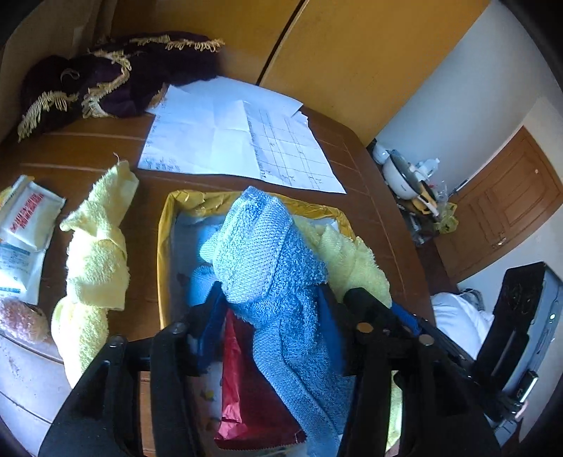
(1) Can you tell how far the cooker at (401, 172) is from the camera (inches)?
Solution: Roughly 36.1 inches.
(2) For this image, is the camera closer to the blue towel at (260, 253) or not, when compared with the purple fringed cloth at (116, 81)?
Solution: yes
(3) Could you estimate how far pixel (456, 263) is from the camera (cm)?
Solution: Roughly 182.2 centimetres from the viewpoint.
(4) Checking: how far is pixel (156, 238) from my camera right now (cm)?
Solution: Pixel (156, 238) sits about 17.1 centimetres away.
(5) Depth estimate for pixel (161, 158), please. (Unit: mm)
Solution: Depth: 217 millimetres.
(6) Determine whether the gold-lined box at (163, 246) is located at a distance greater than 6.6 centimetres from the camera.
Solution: yes
